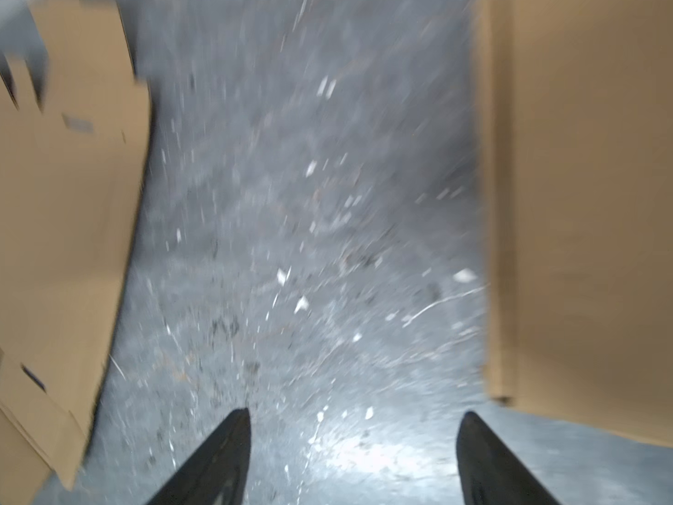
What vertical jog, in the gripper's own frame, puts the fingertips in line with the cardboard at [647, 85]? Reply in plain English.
You'd move 0.087 metres up.
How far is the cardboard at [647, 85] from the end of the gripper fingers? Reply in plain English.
The gap is 0.148 metres.
